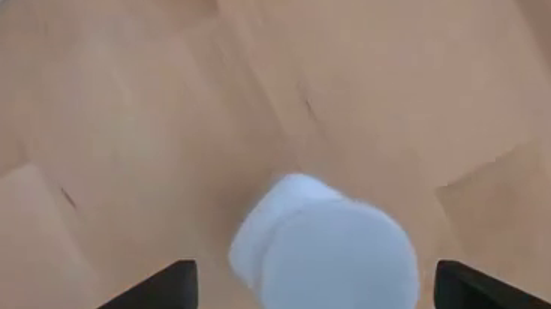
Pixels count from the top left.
Q: tool tip to the white-capped bottle, distance please
[cm]
A: 0.1 cm
